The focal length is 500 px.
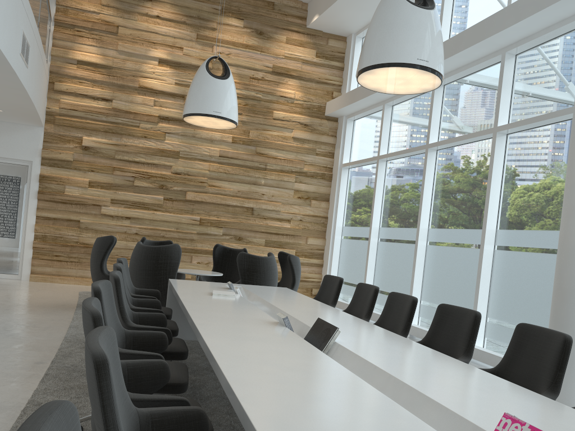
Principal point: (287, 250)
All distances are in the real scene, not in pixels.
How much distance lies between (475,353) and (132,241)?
7132mm

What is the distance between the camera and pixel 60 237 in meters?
10.1

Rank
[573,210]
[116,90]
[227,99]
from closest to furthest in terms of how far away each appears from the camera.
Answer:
[573,210] < [227,99] < [116,90]

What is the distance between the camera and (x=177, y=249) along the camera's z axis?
6594 mm

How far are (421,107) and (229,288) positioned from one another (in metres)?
5.36

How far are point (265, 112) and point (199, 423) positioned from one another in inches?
385

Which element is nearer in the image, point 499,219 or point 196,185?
point 499,219

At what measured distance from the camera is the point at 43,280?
32.9 ft

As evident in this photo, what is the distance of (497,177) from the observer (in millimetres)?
6852

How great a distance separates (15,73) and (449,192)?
638cm

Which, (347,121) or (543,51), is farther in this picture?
(347,121)

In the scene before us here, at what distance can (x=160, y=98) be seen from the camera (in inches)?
413

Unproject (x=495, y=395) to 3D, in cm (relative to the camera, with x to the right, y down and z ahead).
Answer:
(96, 67, 229)

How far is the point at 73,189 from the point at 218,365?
352 inches

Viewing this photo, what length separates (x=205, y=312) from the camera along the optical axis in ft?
12.5

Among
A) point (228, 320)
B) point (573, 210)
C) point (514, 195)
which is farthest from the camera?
point (514, 195)

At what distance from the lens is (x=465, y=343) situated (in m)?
3.69

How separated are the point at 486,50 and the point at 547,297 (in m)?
3.54

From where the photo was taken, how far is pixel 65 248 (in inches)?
398

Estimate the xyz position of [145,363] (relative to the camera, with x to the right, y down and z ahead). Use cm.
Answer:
(-76, 61, 268)

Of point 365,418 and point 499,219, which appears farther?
point 499,219

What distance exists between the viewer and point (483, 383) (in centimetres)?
250

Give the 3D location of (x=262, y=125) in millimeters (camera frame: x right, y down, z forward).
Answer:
(-555, -2766, 11052)
